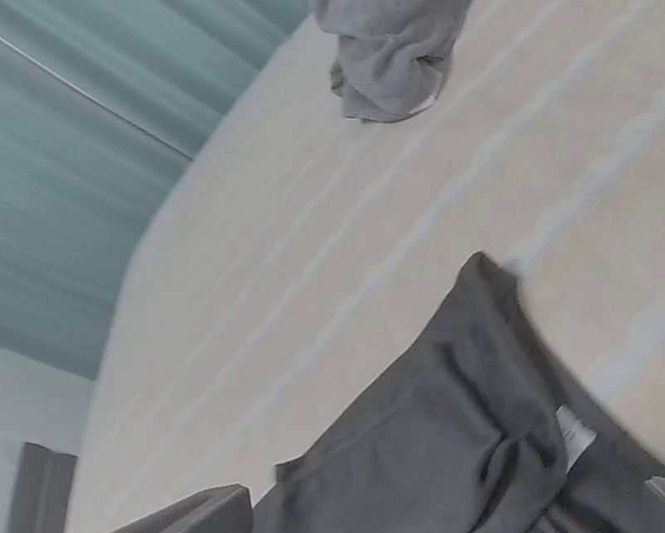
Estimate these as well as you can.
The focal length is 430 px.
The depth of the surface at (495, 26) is 314 mm.
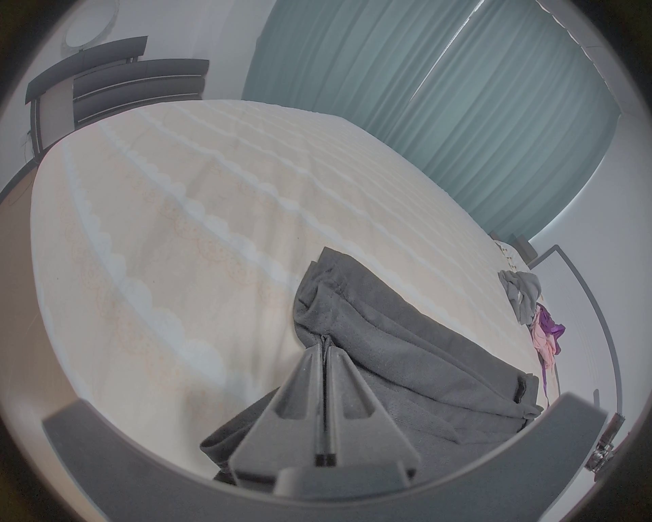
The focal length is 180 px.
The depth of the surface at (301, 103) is 1273 mm.
